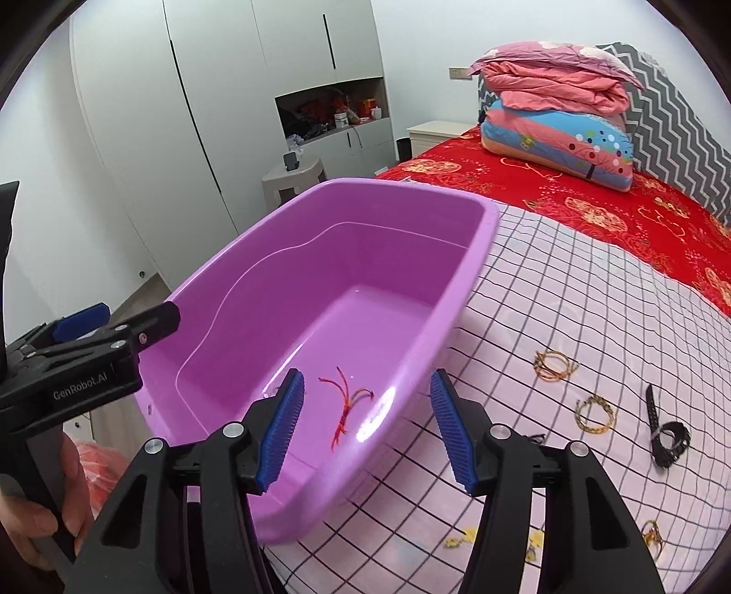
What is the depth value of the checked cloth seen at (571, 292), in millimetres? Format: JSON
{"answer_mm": 402}
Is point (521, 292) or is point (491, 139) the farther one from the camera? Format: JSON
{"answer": "point (491, 139)"}
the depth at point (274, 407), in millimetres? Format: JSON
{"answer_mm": 93}
